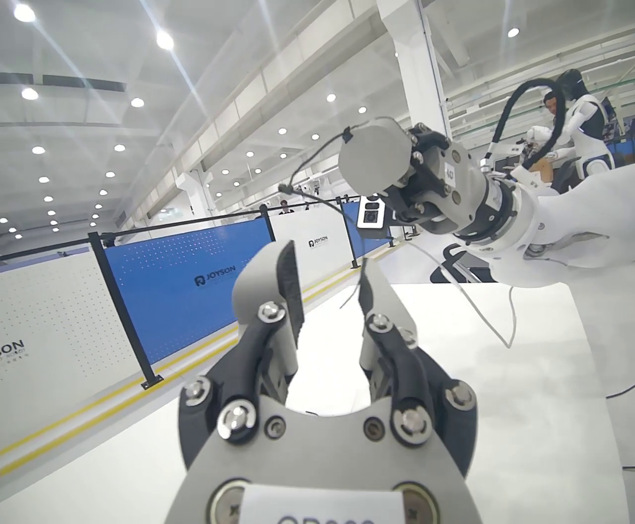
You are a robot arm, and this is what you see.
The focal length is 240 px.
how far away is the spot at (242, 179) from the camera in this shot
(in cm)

That's 640.4 centimetres.

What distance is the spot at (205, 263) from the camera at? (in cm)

Approximately 196.7 centimetres.

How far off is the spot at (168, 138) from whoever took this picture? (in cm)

Close to 499.8 centimetres.

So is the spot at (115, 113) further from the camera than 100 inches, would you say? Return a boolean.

True

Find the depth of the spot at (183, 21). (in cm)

Roughly 351.8 centimetres from the viewpoint.

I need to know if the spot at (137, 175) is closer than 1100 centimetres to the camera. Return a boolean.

True

